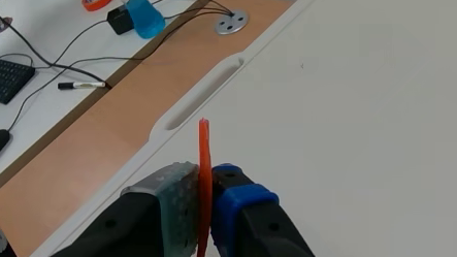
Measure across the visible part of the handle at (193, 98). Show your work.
Physical size ≈ 12.5 cm
Edge pixels: (150, 140), (241, 54)
Apparent size = √((241 − 150)² + (140 − 54)²) = 125 px
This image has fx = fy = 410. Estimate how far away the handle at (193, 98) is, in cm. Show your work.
Distance from the camera = focal length × physical size / apparent size = 410 × 12.5 / 125 = 41.0 cm
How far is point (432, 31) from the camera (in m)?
0.334
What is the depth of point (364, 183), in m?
0.277
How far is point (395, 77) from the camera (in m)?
0.320
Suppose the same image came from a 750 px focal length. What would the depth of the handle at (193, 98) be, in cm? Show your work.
Distance from the camera = focal length × physical size / apparent size = 750 × 12.5 / 125 = 75.0 cm
